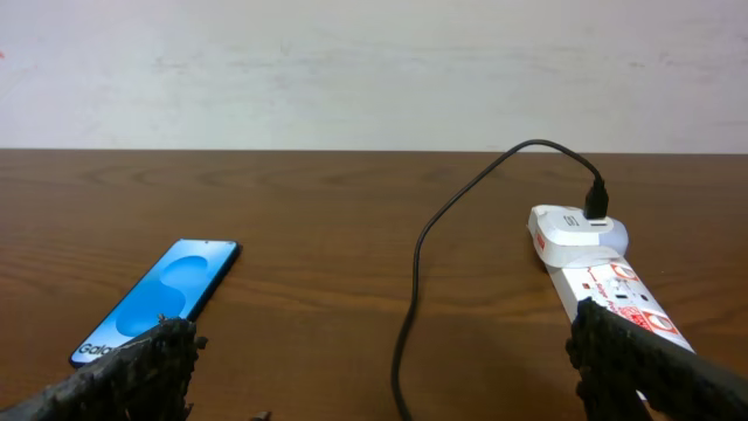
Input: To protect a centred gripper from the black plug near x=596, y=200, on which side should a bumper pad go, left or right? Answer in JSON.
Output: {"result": "right"}
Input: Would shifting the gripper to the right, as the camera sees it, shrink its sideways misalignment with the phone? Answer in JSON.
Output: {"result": "no"}
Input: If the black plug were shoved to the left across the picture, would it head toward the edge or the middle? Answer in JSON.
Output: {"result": "the middle"}
